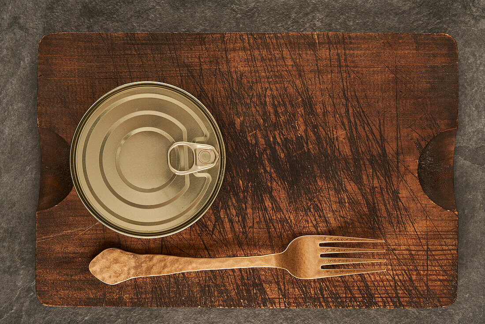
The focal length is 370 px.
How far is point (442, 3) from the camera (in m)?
0.285
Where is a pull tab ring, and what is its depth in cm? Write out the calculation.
Position in the image: (199, 157)
Opposite edges: (167, 159), (218, 155)
Apparent span = sqrt((218 - 167)^2 + (159 - 155)^2) = 51 px
Actual span ≈ 2.8 cm
Distance = focal length * actual span / apparent span = 370 * 2.8 / 51 = 20.3 cm
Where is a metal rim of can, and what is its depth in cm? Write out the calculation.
Position in the image: (81, 129)
Opposite edges: (71, 149), (225, 168)
Apparent span = sqrt((225 - 71)^2 + (168 - 149)^2) = 155 px
Actual span ≈ 8.8 cm
Distance = focal length * actual span / apparent span = 370 * 8.8 / 155 = 21.0 cm
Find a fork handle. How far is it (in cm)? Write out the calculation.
Position in the image: (165, 264)
Opposite edges: (89, 267), (277, 261)
Apparent span = sqrt((277 - 89)^2 + (267 - 261)^2) = 188 px
Actual span ≈ 11.4 cm
Distance = focal length * actual span / apparent span = 370 * 11.4 / 188 = 22.4 cm
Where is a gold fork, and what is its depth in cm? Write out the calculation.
Position in the image: (288, 259)
Opposite edges: (89, 266), (382, 259)
Apparent span = sqrt((382 - 89)^2 + (266 - 259)^2) = 293 px
Actual span ≈ 17.9 cm
Distance = focal length * actual span / apparent span = 370 * 17.9 / 293 = 22.6 cm
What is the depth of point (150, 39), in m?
0.226
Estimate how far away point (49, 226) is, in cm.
22.6
